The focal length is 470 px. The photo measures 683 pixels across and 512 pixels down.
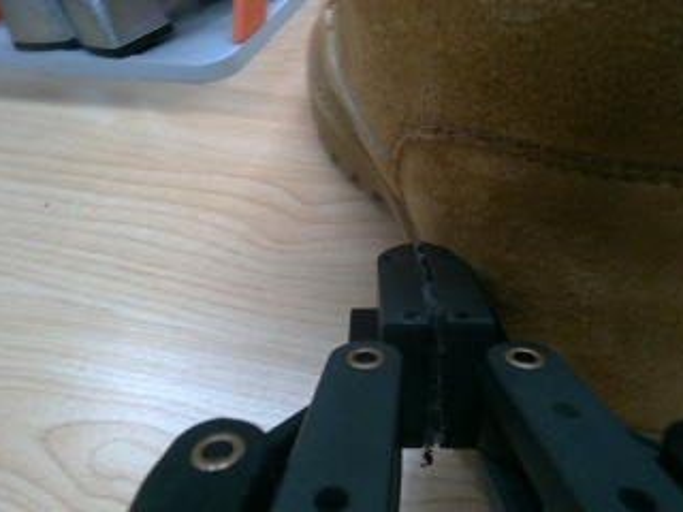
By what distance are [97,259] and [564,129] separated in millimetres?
199

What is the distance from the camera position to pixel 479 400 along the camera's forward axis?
0.247 feet

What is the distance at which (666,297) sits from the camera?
0.274ft

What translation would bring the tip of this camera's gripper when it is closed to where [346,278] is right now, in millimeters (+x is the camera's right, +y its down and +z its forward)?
(-15, 2, 72)

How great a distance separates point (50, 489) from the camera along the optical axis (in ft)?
0.480

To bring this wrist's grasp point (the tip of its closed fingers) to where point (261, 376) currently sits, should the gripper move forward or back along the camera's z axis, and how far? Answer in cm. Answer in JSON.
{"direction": "forward", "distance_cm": 4.9}

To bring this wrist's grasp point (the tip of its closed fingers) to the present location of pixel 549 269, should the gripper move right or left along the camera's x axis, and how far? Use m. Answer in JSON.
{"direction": "right", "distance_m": 0.020}

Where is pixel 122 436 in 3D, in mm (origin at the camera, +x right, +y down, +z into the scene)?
(-70, 58, 154)

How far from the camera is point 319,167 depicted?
0.232 m

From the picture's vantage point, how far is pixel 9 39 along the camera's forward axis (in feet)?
1.219

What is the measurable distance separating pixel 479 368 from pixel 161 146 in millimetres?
240

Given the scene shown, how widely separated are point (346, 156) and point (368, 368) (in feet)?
0.516

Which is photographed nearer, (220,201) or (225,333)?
(225,333)

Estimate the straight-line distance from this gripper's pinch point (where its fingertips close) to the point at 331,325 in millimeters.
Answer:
65

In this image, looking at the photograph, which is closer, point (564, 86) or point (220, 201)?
point (564, 86)

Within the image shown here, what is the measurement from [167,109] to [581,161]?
268 mm

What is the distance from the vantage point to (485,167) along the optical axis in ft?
0.297

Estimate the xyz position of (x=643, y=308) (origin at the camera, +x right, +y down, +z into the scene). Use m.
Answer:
(0.059, 0.010, 0.086)

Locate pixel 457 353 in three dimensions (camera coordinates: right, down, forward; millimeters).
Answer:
(19, 16, 75)

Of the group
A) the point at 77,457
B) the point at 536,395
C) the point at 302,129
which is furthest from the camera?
the point at 302,129

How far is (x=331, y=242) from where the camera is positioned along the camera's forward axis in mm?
197

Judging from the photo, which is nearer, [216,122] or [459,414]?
[459,414]

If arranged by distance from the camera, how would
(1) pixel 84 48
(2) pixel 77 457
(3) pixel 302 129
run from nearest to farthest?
(2) pixel 77 457 < (3) pixel 302 129 < (1) pixel 84 48

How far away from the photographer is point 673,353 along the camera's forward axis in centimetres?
8.9

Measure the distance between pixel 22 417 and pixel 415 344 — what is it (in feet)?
0.503

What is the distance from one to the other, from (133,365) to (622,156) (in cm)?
16.5

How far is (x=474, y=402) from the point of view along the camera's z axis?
0.076 meters
